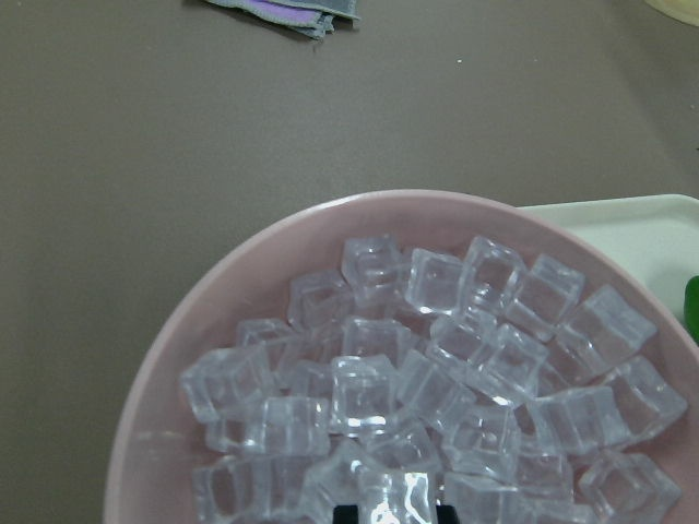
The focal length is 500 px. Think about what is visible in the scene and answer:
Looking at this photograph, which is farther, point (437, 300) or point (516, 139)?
point (516, 139)

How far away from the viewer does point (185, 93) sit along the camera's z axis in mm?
340

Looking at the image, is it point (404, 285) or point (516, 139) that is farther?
point (516, 139)

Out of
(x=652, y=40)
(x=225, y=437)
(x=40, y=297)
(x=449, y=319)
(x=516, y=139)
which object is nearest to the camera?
(x=225, y=437)

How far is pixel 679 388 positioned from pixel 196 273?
0.230 metres

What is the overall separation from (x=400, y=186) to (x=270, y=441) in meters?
0.191

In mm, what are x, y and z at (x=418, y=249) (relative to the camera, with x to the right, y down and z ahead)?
(28, -5, 211)

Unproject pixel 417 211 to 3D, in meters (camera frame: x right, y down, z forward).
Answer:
(0.027, -0.020, 0.202)

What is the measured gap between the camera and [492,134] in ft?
1.157

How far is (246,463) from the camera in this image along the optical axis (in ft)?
0.594

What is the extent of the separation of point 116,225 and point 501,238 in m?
0.213

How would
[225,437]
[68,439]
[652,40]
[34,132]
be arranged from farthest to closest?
[652,40]
[34,132]
[68,439]
[225,437]

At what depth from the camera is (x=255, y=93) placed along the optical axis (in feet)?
1.137

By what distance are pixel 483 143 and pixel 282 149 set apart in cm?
13.7

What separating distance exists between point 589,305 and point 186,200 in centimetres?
22.4

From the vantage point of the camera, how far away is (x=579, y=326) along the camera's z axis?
0.198 m

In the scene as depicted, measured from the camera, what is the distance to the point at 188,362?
0.179 metres

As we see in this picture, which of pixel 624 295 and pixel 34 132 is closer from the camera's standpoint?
pixel 624 295

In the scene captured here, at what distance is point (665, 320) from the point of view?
0.180m

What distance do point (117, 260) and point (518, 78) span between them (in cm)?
30.8

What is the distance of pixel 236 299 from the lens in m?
0.190

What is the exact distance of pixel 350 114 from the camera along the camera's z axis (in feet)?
1.139

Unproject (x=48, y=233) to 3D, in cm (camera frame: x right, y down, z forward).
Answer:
(-16.9, -1.5, 28.2)
